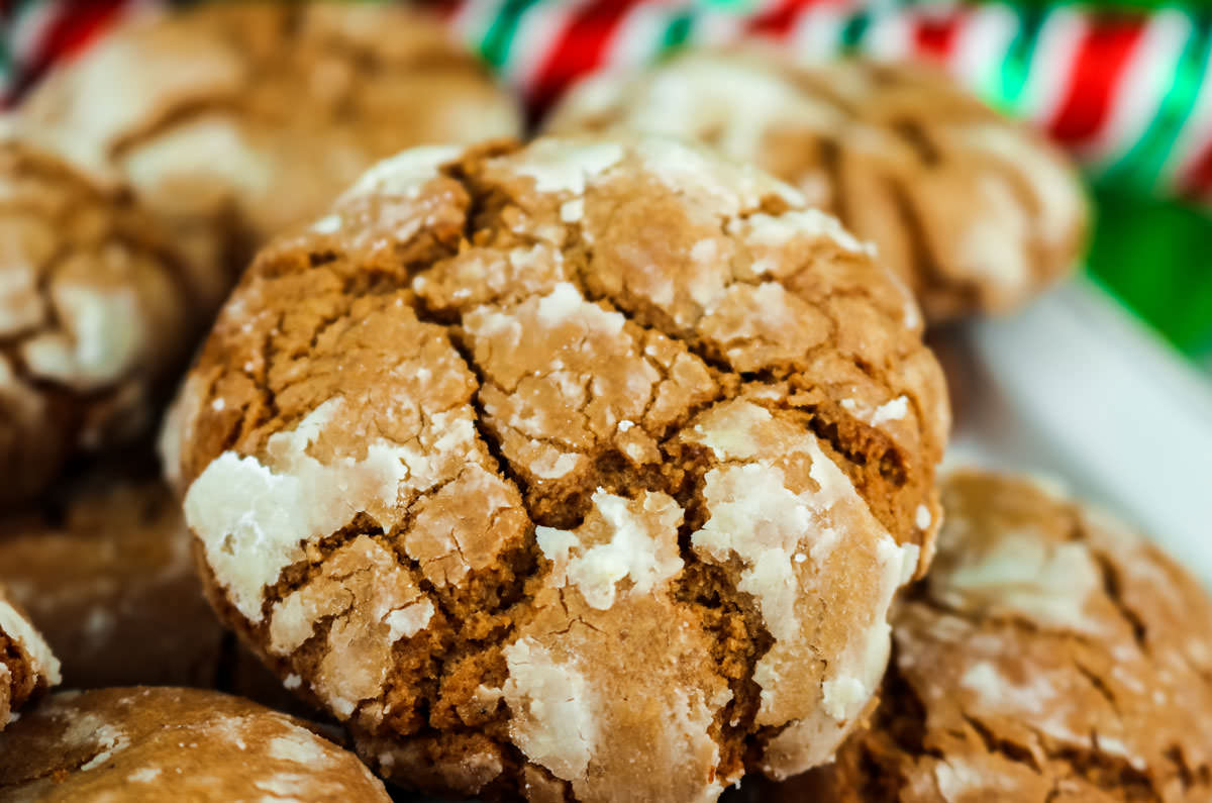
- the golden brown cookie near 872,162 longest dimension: 2.0 in
